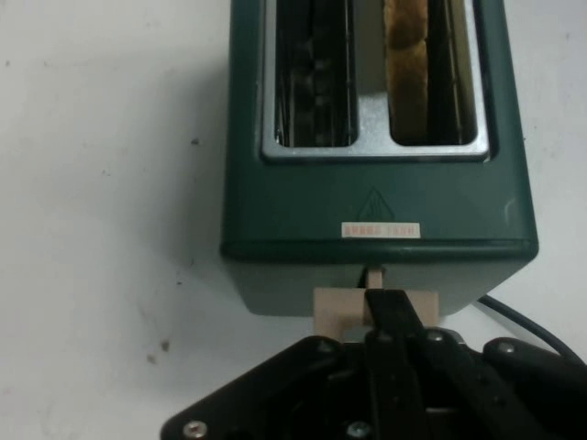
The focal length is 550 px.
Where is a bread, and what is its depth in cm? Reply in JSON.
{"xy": [408, 64], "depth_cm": 22.5}
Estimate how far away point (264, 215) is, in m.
0.223
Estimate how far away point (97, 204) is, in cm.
40.2
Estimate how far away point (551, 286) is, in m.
0.375
